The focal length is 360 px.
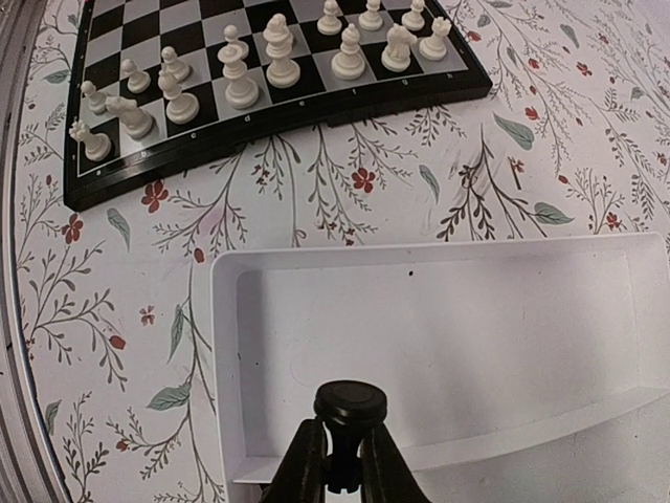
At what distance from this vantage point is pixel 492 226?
0.194m

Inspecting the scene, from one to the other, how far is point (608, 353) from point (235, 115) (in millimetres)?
272

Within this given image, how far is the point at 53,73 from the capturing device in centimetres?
21.1

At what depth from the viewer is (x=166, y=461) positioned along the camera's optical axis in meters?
0.157

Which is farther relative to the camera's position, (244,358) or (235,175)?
(235,175)

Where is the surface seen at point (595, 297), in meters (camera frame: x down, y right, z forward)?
(0.031, 0.164, 0.185)

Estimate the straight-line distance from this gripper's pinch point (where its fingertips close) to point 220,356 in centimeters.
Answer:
7.4

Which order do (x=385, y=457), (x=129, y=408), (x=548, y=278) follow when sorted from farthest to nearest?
1. (x=548, y=278)
2. (x=129, y=408)
3. (x=385, y=457)

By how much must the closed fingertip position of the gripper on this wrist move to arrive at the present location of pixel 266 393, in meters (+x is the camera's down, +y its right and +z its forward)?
(0.020, -0.037, 0.074)

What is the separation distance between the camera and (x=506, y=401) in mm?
170

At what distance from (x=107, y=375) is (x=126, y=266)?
0.064 meters

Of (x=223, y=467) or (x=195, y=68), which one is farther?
(x=195, y=68)

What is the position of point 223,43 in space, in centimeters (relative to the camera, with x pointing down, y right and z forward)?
(-13.3, -7.3, 19.7)

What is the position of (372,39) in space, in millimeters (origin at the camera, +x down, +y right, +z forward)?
(-135, 23, 202)

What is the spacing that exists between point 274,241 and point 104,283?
0.106 metres

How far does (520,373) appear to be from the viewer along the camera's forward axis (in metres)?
0.173

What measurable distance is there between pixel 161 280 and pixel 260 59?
0.468 feet

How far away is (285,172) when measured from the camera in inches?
7.72

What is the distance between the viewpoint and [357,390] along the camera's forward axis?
8.2 centimetres

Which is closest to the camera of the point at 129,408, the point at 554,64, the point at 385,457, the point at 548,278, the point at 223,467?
the point at 385,457

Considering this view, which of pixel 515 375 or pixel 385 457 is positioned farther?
pixel 515 375

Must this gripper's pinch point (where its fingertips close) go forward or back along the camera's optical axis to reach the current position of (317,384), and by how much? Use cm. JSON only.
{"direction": "forward", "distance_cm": 7.6}

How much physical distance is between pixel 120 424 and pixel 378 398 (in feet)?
0.547

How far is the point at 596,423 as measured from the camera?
0.505 ft

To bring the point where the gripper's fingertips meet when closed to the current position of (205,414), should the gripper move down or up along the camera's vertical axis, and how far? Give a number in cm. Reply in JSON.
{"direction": "down", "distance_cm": 3.4}

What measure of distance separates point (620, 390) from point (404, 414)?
0.502 feet

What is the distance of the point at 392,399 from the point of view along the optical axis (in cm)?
16.9
